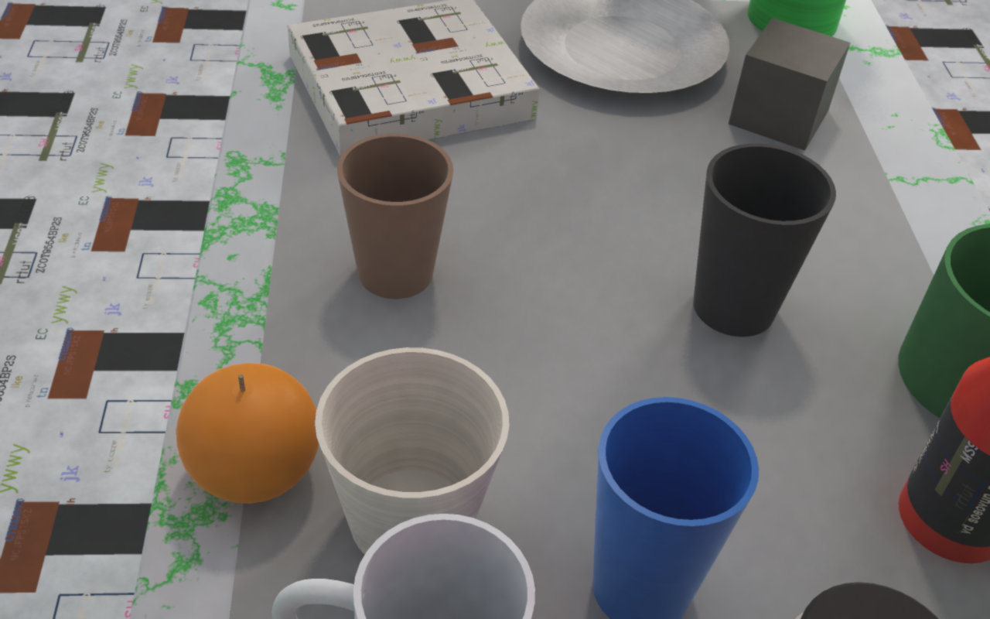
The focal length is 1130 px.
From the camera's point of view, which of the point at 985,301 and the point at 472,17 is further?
the point at 472,17

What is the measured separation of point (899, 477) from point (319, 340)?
0.332 metres

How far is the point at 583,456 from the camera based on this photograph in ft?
1.996

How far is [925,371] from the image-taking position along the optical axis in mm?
639

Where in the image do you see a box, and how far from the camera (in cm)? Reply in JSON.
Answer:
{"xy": [411, 73], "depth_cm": 80.9}

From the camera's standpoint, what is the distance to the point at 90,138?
6.004 feet

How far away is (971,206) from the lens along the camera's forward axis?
78.5 cm

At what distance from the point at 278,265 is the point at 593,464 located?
9.34 inches

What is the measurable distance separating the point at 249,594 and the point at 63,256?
4.017 ft

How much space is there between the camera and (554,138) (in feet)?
2.658

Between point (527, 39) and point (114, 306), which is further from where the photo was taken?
point (114, 306)

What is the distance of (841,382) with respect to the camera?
65.8 centimetres

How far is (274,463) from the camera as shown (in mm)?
538

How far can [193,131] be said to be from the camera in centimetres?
186.0

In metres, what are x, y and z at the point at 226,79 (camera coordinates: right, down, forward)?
(-0.469, -0.402, 1.970)

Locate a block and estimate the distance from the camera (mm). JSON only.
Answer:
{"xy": [788, 83], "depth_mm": 791}

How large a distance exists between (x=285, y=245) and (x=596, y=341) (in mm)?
206

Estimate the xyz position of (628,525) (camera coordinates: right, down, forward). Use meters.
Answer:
(0.056, 0.090, 0.472)

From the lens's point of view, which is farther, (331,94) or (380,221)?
(331,94)
